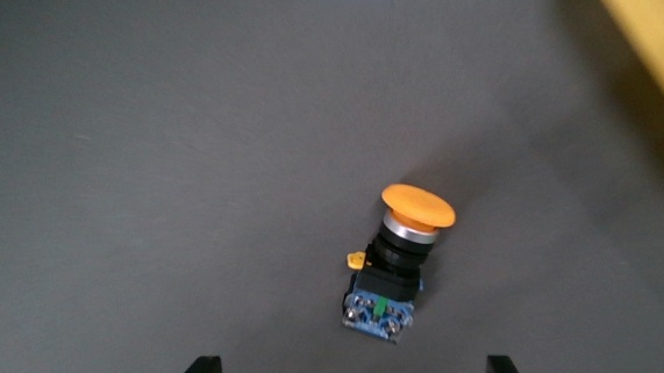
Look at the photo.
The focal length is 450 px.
In this image, the depth of the yellow button at <416, 208> is roughly twenty-one centimetres.
Measured end to end, the yellow button at <416, 208> is approximately four centimetres.
